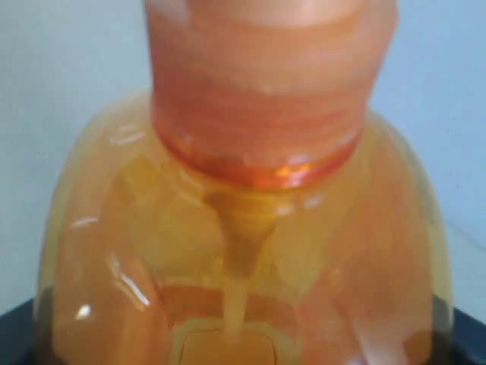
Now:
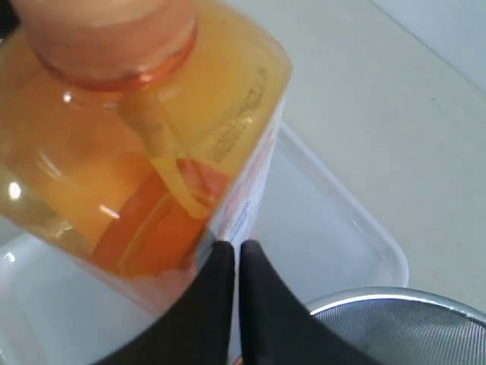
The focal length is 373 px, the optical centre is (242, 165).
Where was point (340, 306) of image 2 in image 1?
out of view
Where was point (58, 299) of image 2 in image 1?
out of view
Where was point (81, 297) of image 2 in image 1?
out of view
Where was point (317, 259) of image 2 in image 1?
out of view
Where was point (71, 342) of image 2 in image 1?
out of view
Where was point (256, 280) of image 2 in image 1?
on the gripper
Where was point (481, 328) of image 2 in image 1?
out of view
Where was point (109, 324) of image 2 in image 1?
out of view
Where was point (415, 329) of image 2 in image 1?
out of view
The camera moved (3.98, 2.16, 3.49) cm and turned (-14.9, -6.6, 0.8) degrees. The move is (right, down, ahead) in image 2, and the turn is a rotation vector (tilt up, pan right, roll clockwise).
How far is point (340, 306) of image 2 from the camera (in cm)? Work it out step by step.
In image 1: out of view, so can't triangulate
Estimated depth ≈ 19.3 cm
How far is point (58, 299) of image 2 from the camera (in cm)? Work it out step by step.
In image 1: out of view, so can't triangulate
Estimated depth ≈ 25.9 cm
